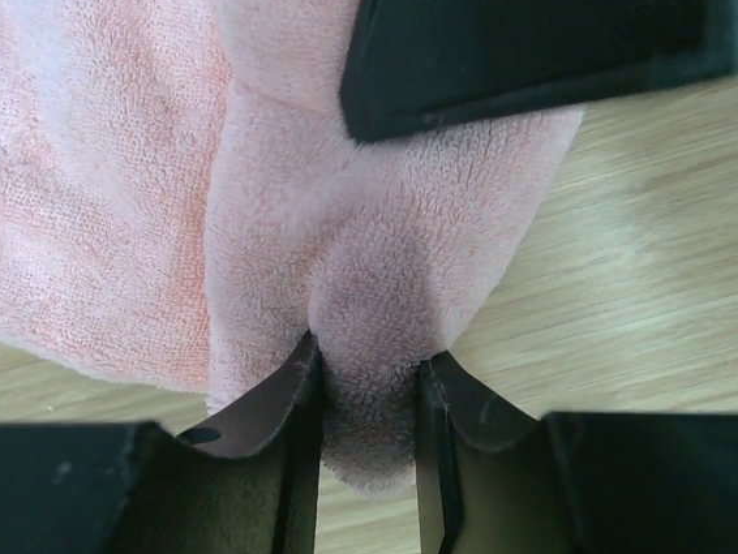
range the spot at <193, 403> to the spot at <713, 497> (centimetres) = 17.5
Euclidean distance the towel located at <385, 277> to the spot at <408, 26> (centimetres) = 6.2
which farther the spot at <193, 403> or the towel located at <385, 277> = spot at <193, 403>
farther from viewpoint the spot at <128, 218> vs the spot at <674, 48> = spot at <128, 218>
